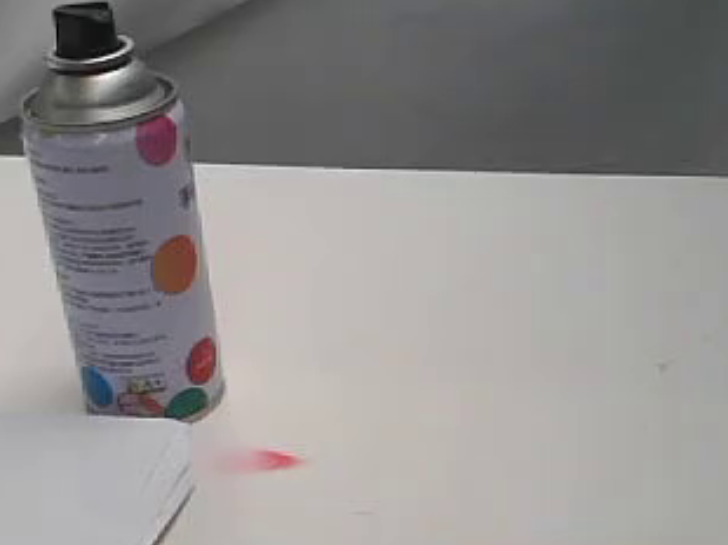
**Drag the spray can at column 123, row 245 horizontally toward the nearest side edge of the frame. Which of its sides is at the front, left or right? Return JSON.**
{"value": "left"}

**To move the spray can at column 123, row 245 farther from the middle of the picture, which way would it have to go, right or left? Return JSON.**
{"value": "left"}

